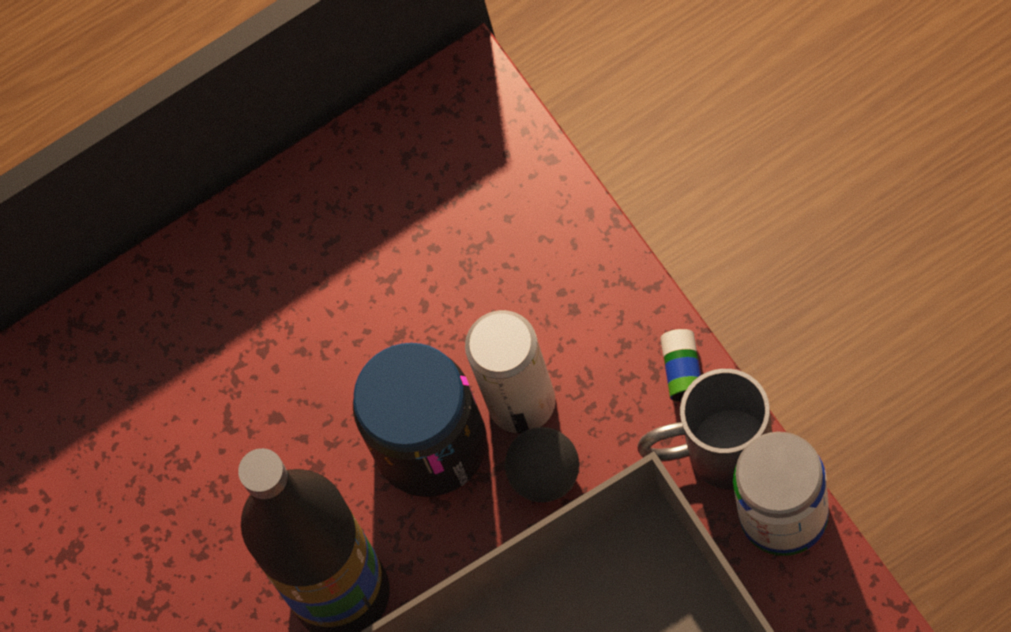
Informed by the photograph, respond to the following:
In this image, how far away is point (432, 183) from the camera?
233.3 cm

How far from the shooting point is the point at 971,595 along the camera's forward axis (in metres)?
2.885

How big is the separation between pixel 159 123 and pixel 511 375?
0.349m

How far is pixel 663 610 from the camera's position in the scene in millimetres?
2180

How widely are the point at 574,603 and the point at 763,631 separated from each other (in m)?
0.157

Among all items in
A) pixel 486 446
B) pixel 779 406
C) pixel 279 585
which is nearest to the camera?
pixel 279 585

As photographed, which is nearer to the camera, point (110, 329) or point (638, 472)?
point (638, 472)

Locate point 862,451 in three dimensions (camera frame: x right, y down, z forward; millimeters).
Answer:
(361, 137, 2952)

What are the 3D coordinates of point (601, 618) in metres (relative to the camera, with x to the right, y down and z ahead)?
(0.072, 0.227, 2.184)

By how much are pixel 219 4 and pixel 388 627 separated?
1.252m

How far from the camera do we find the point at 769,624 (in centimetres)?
216.9

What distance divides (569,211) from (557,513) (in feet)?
0.927

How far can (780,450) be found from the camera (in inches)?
82.88

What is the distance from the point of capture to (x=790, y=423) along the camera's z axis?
297.2 cm

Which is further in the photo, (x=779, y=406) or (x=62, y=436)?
(x=779, y=406)

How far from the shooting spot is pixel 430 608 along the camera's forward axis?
7.076 ft

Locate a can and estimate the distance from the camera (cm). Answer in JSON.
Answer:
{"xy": [510, 371], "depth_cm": 212.5}

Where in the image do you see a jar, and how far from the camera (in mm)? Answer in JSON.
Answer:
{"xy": [781, 494], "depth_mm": 2094}

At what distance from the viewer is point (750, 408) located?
7.245 ft
